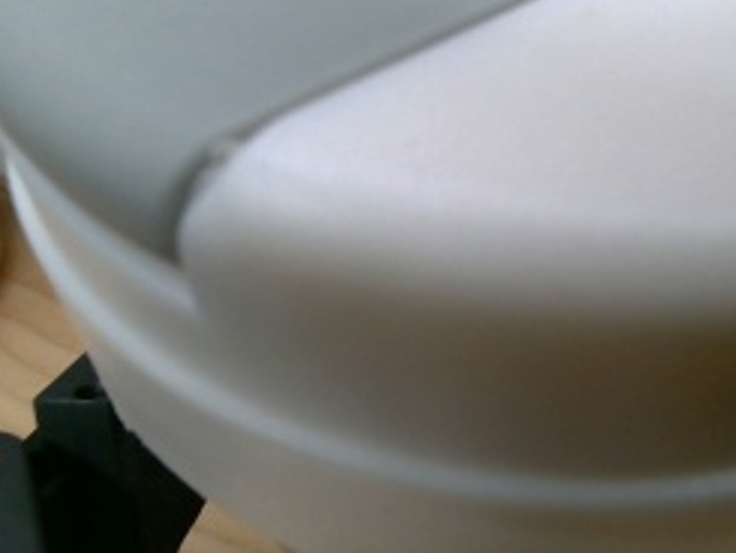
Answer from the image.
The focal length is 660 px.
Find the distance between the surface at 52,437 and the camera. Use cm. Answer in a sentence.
The surface at 52,437 has a depth from the camera of 7.5 centimeters.

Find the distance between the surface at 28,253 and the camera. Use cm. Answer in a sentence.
The surface at 28,253 has a depth from the camera of 23.4 centimeters.

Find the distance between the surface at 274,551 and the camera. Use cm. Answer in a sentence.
The surface at 274,551 has a depth from the camera of 15.7 centimeters.

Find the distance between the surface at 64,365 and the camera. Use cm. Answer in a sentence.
The surface at 64,365 has a depth from the camera of 20.1 centimeters.

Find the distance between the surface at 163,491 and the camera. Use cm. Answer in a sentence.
The surface at 163,491 has a depth from the camera of 8.1 centimeters.

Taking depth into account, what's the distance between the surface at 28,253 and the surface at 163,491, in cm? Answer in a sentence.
The Euclidean distance from the surface at 28,253 to the surface at 163,491 measures 18.2 centimeters.

